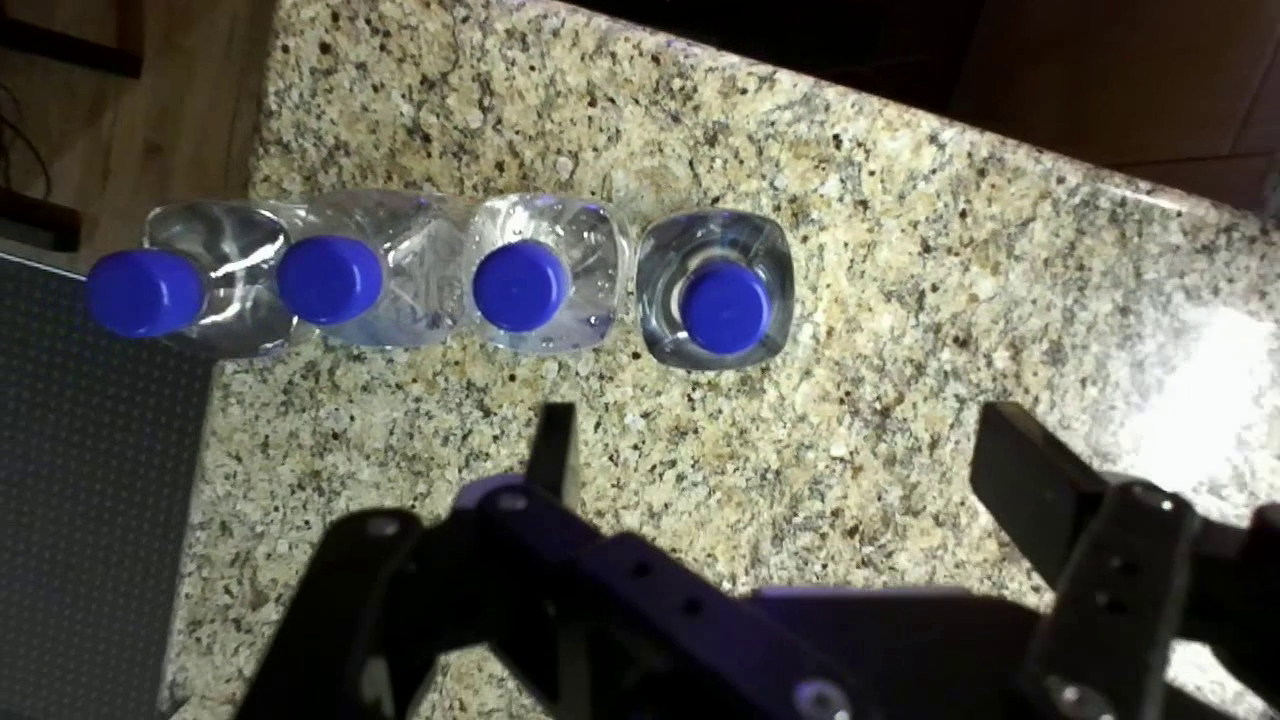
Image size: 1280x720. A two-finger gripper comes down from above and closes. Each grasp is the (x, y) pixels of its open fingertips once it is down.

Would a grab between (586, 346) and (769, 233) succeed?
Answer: No

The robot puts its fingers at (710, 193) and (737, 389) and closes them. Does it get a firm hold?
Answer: Yes

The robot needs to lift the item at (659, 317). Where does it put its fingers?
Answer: [[715, 199], [724, 381]]

